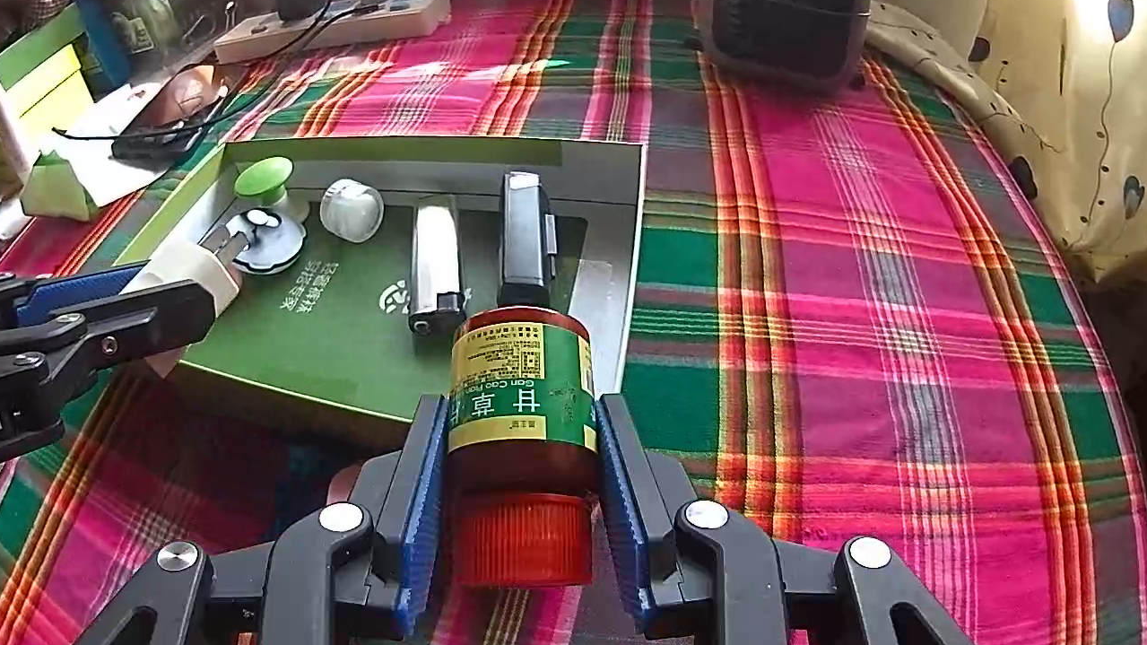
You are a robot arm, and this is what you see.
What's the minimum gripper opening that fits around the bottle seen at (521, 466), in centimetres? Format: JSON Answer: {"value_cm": 2.9}
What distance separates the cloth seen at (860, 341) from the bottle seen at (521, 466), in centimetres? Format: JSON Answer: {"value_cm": 16.8}
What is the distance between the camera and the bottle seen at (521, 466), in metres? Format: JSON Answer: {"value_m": 0.096}
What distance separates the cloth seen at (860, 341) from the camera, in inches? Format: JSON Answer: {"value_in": 7.5}
